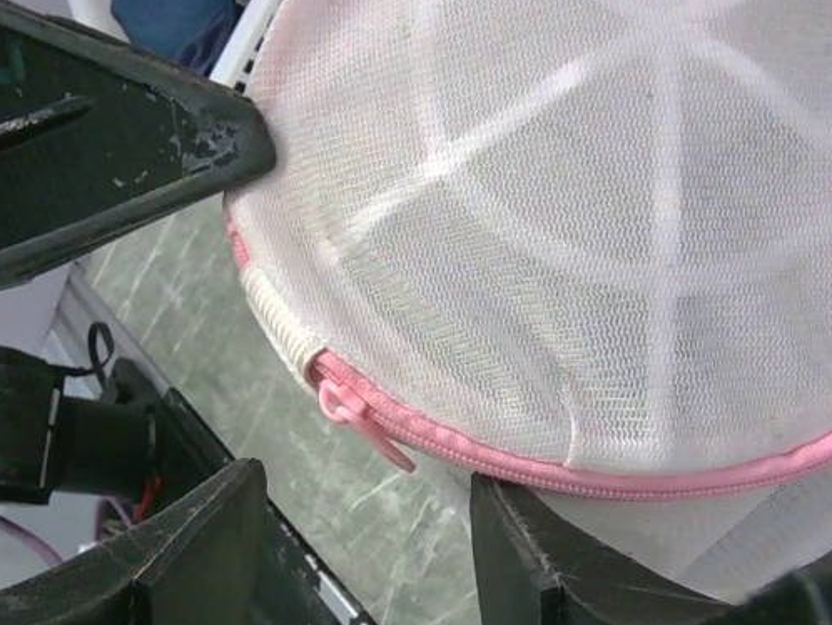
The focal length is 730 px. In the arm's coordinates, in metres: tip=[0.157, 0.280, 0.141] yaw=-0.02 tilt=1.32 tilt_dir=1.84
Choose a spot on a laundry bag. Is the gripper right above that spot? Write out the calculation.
Laundry bag: pixel (625, 231)
Going straight down, the gripper lands at: (675, 531)
Error right in the picture ≈ 0.059 m, ignoring height (the point only appears left of the landing spot because of the viewpoint)
Error up in the picture ≈ 0.033 m
Picture right, in the arm's axes = (cos(yaw), sin(yaw)) = (cos(-0.02), sin(-0.02)) = (1.000, -0.020)
Picture up, in the arm's axes = (-sin(yaw), cos(yaw)) = (0.020, 1.000)
Move = error right · picture right + error up · picture up = 0.059 · (1.000, -0.020) + 0.033 · (0.020, 1.000) = (0.060, 0.032) m
New position = tip + move = (0.157, 0.280) + (0.060, 0.032) = (0.217, 0.312) m
Length of the move = √(0.060² + 0.032²) = 0.068 m
Lined up (within 0.02 m)? 0.068 ≥ 0.02, so no
